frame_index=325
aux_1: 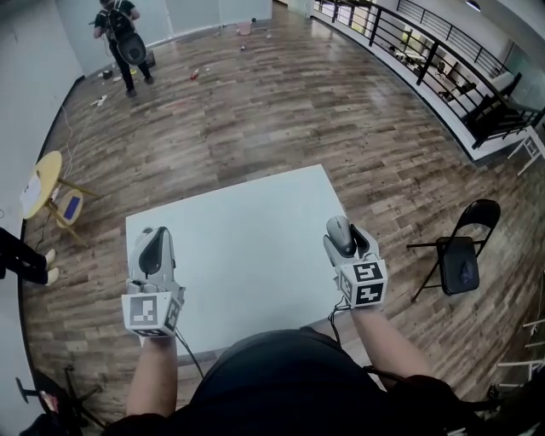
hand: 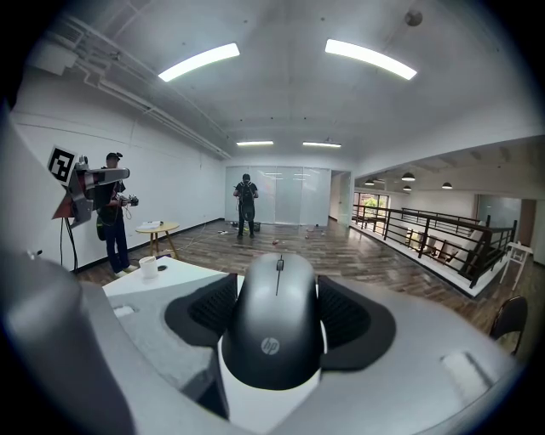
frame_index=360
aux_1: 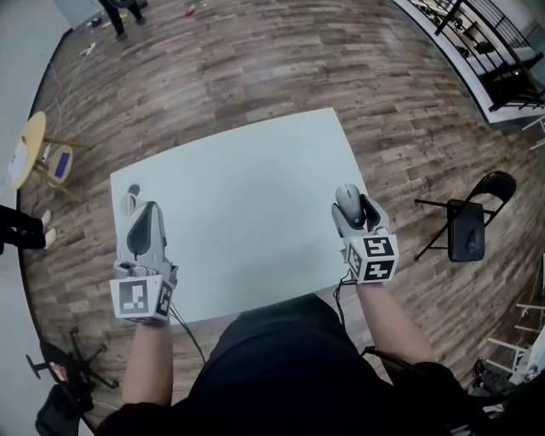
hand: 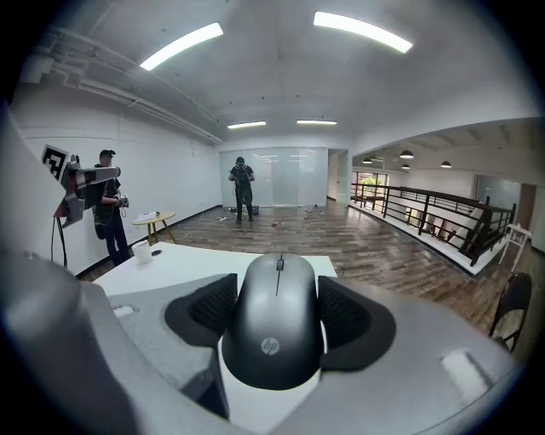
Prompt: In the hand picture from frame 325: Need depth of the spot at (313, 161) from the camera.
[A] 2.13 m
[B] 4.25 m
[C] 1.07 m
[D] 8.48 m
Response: [B] 4.25 m

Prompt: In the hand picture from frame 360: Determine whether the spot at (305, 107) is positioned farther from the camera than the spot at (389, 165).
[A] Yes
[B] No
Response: [B] No

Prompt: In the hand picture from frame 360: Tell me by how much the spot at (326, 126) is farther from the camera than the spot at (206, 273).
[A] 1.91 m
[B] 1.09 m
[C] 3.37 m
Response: [C] 3.37 m

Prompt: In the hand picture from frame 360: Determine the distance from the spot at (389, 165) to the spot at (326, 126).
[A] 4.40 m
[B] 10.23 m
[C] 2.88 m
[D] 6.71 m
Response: [C] 2.88 m

